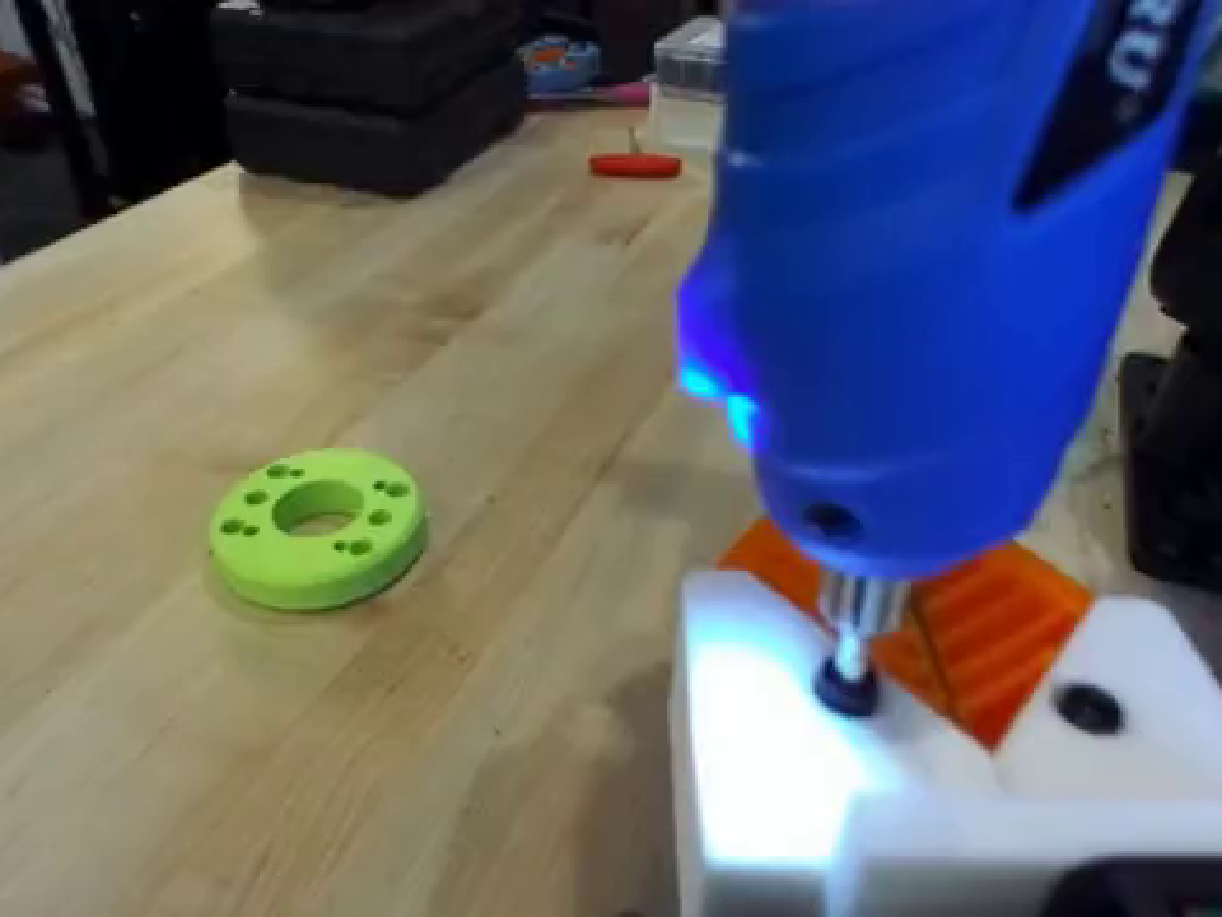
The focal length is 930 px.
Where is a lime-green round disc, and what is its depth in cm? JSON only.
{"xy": [304, 569], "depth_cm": 37.3}
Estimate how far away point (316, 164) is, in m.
0.730
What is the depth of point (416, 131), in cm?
69.9
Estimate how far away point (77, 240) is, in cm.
64.8
